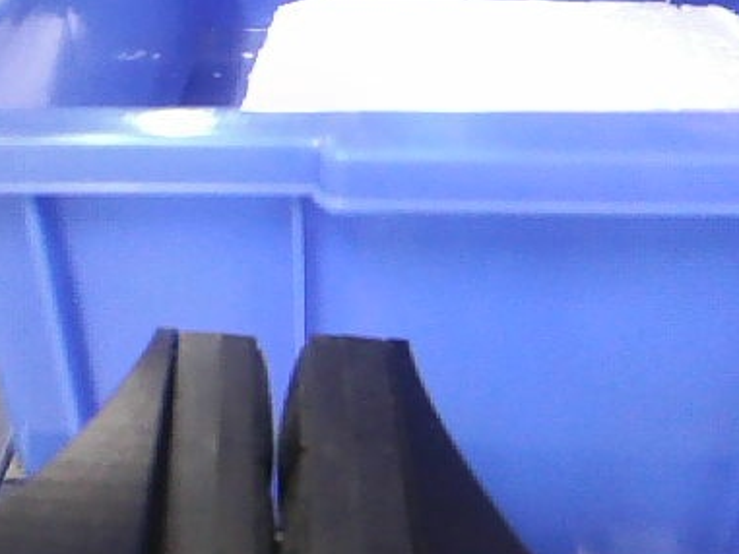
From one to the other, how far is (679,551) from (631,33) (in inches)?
10.32

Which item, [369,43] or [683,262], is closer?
[683,262]

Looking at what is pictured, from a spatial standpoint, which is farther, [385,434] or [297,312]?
[297,312]

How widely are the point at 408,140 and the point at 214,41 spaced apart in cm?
47.6

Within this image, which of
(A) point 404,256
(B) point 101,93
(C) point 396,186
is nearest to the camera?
(C) point 396,186

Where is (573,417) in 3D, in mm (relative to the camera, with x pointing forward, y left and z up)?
(288, -57, -39)

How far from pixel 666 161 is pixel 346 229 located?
2.92 inches

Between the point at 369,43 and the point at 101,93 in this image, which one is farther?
the point at 369,43

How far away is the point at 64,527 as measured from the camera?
7.5cm

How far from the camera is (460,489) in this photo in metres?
0.09

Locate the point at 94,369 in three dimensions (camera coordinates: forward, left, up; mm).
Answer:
(277, 80, -27)

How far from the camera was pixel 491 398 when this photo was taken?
282mm

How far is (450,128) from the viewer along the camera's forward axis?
0.714 feet

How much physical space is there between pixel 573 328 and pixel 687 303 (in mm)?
29

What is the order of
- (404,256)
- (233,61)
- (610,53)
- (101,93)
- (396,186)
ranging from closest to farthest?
(396,186), (404,256), (101,93), (610,53), (233,61)

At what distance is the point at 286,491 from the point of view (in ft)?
0.31

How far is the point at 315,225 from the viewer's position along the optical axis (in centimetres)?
23.7

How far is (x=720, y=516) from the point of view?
0.32 meters

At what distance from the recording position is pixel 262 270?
24.9 centimetres

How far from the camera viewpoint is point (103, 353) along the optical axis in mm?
272

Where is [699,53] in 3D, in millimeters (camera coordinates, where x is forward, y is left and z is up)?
(465, -153, 106)

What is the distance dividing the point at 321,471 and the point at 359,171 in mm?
127

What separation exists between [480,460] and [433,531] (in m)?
0.22
